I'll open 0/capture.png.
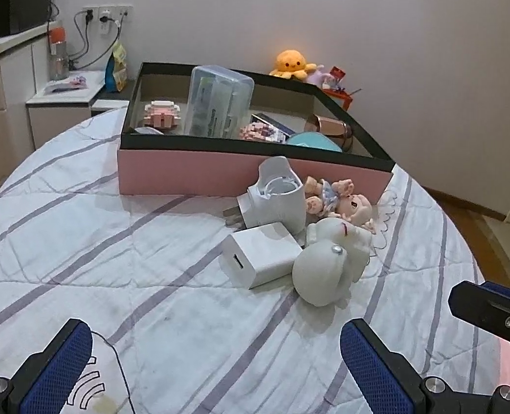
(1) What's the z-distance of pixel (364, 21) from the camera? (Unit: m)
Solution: 1.26
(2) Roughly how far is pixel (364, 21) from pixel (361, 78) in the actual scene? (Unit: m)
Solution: 0.33
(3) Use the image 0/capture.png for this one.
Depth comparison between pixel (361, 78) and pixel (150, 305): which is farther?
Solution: pixel (361, 78)
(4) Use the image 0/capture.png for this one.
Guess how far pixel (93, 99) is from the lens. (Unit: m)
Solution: 1.05
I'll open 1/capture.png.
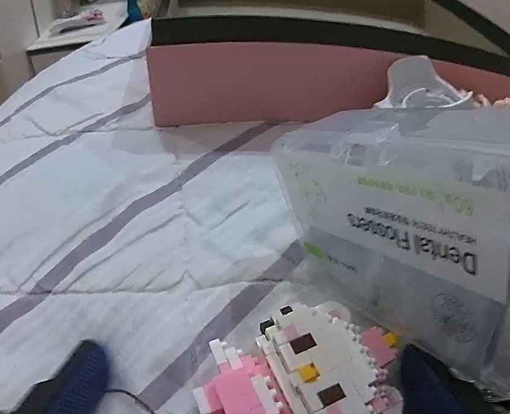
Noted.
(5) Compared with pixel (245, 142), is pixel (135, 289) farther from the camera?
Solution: no
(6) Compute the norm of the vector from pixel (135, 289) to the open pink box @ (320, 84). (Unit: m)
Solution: 0.14
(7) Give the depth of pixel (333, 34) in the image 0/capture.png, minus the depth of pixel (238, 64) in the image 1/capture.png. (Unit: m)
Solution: 1.13
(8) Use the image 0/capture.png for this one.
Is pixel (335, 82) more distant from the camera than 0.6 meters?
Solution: yes
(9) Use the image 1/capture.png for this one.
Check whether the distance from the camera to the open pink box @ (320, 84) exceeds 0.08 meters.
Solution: yes
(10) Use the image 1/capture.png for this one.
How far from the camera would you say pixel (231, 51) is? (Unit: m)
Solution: 0.17
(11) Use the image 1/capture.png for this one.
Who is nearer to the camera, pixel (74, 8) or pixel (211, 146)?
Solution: pixel (211, 146)
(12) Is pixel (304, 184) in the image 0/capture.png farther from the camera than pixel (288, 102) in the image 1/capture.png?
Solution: yes
